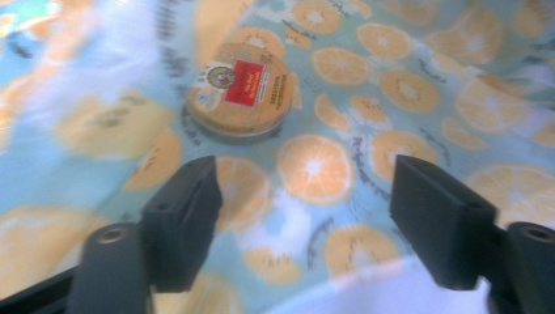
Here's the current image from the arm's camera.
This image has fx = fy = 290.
What depth would a depth sensor at the camera report for the surface at <376, 62> (cm)? A rough figure will do. approximately 24 cm
Could you estimate how far the surface at <314, 26> is from the camera (cm)? A rough figure will do. approximately 25 cm
How far does the camera sit from the round tin seen at <238, 92> (cm)? A rough figure will do. approximately 18 cm
distance from camera to the surface at <368, 30> (cm)? A rough figure will do. approximately 26 cm
